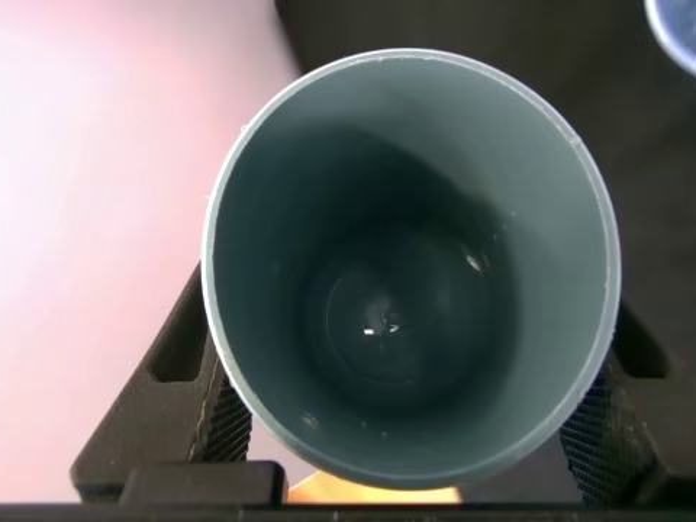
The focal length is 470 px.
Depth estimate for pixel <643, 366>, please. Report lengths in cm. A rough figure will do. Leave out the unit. 8
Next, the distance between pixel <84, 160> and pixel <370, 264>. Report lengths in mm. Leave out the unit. 329
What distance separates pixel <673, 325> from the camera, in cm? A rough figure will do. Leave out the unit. 25
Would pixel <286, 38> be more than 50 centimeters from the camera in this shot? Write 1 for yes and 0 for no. 0
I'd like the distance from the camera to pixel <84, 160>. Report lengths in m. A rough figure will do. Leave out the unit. 0.38
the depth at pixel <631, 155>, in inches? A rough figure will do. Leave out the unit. 10
